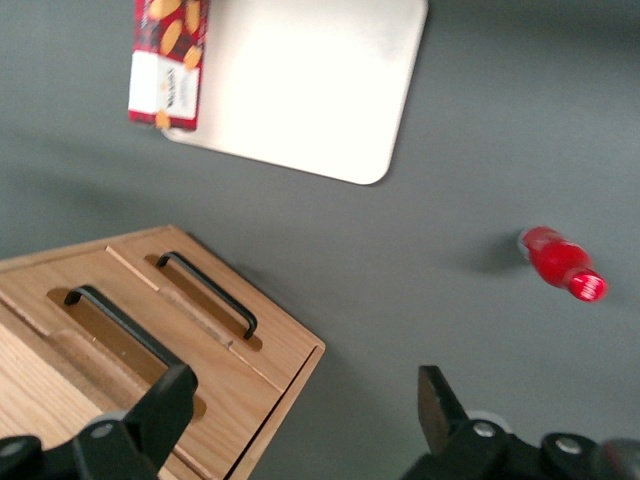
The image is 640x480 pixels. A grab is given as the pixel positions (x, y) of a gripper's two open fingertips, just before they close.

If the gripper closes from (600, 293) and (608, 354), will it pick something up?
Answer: No

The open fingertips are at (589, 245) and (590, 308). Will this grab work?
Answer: Yes

